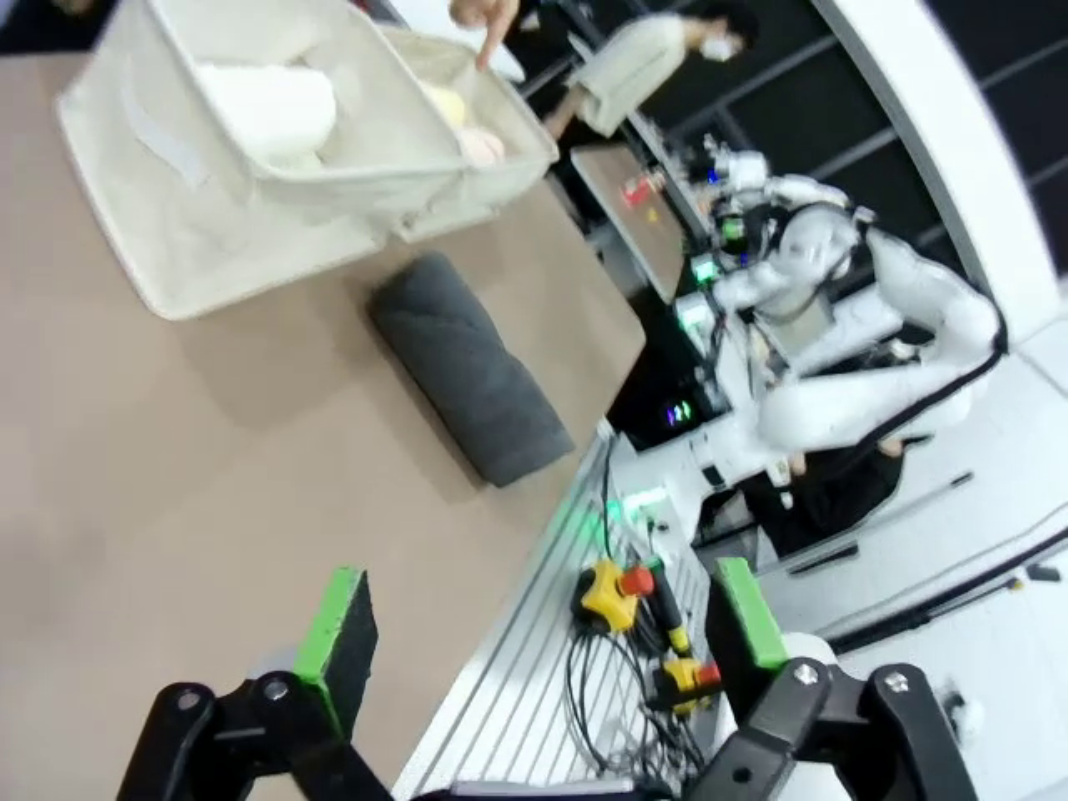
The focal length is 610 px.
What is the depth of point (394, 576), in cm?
40.7
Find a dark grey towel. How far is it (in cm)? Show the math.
Location: (498, 416)
Endpoints: (400, 274), (536, 470)
Size in pixels = sqrt((536 - 400)^2 + (470 - 274)^2) = 239 px
True size ≈ 19.9 cm
Distance = focal length * true size / size in pixels = 610 * 19.9 / 239 = 50.8 cm
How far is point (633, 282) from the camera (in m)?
2.163
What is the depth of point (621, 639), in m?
0.863
